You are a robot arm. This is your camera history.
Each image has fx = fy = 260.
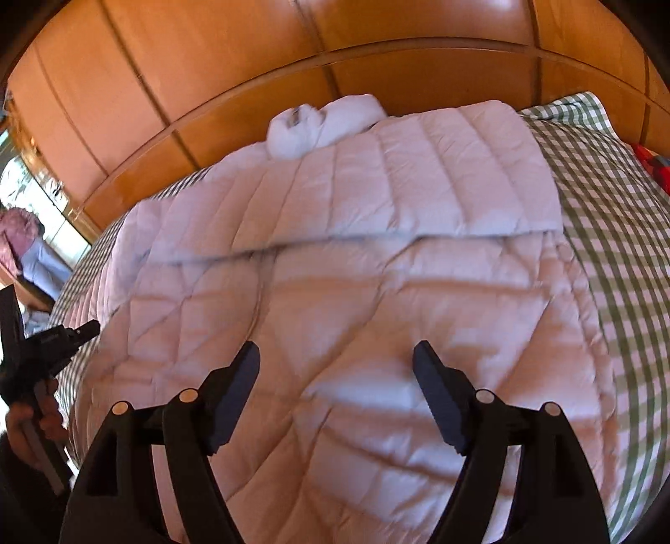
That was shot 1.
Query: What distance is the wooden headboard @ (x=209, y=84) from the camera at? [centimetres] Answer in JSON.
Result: {"estimate_cm": 36.7}
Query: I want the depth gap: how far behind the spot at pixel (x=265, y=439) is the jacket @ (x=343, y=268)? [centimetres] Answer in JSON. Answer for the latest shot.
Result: {"estimate_cm": 5.1}
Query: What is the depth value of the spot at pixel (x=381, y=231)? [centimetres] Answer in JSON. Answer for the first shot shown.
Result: {"estimate_cm": 18.2}
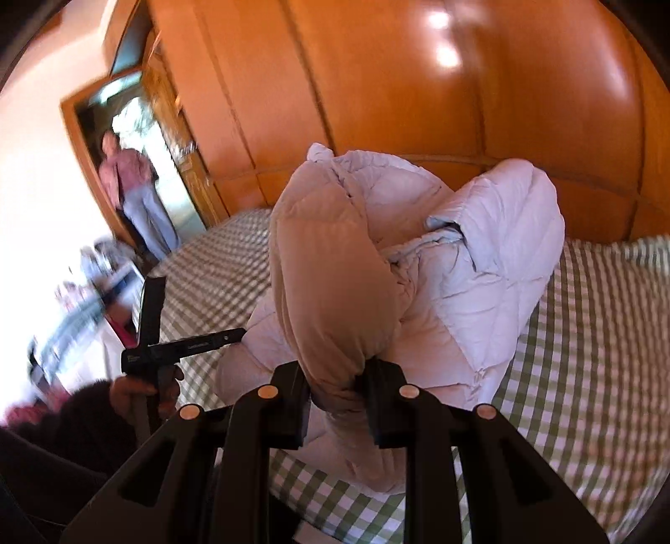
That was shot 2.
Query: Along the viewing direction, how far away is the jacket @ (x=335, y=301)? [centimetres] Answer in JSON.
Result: {"estimate_cm": 9.4}
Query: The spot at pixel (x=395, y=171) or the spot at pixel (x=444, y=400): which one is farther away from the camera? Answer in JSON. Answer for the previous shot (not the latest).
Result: {"estimate": "spot at pixel (x=395, y=171)"}
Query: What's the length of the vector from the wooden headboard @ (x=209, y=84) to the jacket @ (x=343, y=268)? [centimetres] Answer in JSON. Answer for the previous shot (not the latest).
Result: {"estimate_cm": 49.6}
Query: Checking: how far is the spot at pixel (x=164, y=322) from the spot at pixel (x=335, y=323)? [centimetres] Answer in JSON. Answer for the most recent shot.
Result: {"estimate_cm": 58.2}
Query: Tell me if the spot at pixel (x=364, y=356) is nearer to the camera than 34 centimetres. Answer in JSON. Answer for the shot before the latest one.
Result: {"estimate": true}
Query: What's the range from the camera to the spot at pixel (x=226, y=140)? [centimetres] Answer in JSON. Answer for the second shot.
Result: {"estimate_cm": 78.5}
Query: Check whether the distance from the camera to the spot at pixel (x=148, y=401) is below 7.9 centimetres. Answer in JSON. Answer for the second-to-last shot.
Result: {"estimate": false}
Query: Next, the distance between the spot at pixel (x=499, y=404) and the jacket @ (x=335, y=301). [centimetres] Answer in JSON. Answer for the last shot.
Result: {"estimate_cm": 24.0}
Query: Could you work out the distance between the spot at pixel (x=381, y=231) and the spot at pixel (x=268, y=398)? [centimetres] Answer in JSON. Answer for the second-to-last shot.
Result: {"estimate_cm": 13.9}
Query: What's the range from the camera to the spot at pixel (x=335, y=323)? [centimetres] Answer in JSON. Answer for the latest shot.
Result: {"estimate_cm": 9.3}
